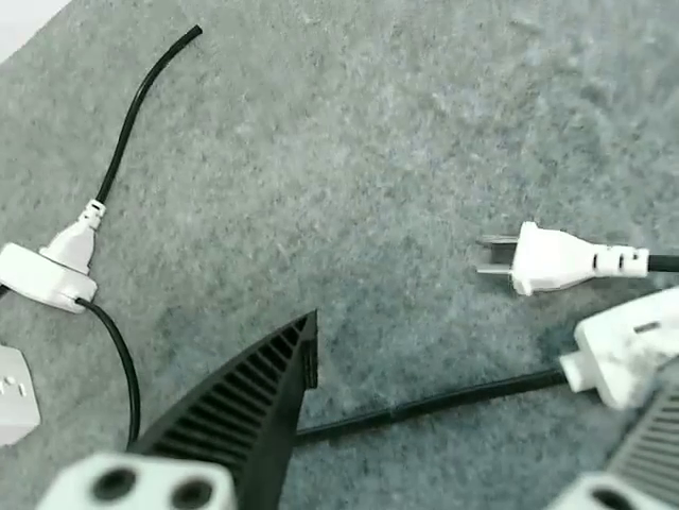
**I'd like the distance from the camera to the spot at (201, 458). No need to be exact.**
About 3 inches.

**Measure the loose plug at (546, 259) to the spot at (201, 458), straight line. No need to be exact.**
About 5 inches.

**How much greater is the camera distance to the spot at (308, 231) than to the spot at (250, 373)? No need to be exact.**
About 4 inches.

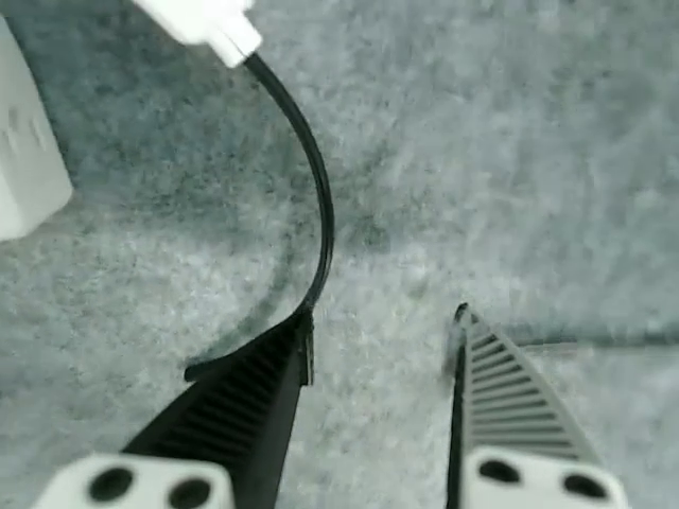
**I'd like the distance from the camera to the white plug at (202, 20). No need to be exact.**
About 4 inches.

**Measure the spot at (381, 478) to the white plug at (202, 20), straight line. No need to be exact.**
About 6 inches.

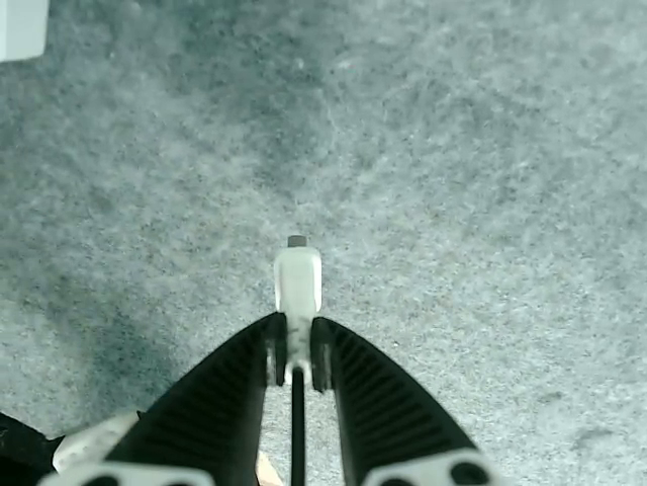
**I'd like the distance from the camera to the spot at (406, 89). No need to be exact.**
About 6 inches.

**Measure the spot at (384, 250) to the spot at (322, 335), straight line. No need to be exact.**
About 3 inches.

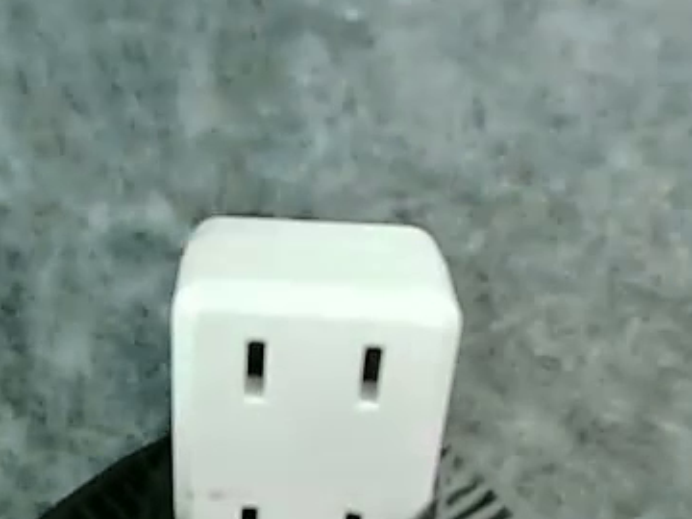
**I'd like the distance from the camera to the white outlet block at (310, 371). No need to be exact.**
About 4 inches.

